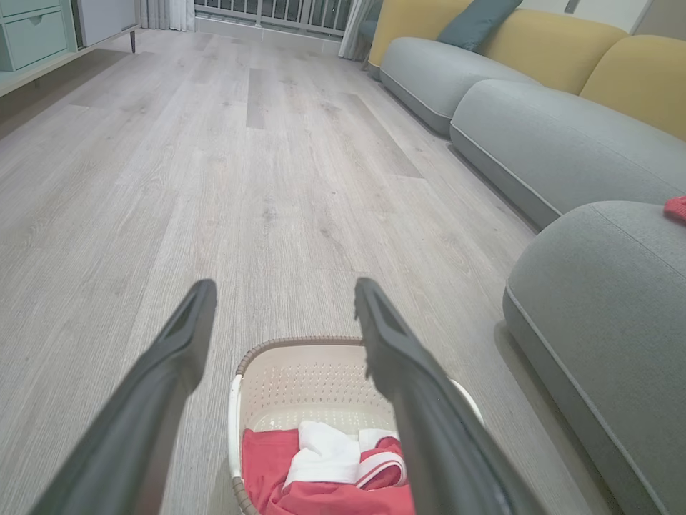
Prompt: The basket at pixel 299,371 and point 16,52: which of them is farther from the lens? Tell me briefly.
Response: Point 16,52 is deeper.

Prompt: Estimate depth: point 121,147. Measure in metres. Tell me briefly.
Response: It's about 1.136 m away.

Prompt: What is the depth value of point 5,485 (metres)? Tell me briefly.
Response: The depth is 0.389 m.

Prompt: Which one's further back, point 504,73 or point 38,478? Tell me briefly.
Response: I'd go with point 504,73.

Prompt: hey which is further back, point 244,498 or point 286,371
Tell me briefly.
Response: Looks like point 286,371.

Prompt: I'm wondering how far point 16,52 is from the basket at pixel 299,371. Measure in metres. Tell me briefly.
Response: Straight line: 1.379 m.

